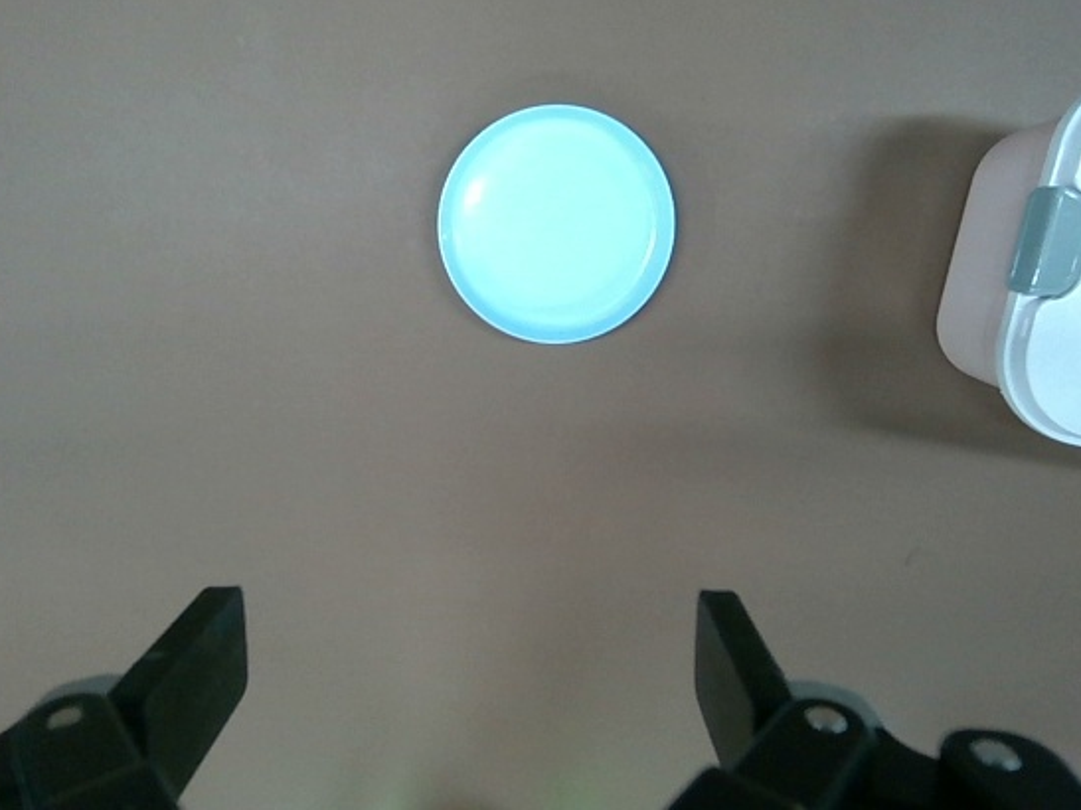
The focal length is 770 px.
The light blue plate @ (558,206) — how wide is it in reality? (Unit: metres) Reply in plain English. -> The real-world width of the light blue plate @ (558,206) is close to 0.185 m.
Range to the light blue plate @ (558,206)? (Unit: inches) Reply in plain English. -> Relative to the camera, the light blue plate @ (558,206) sits at a depth of 24.1 in.
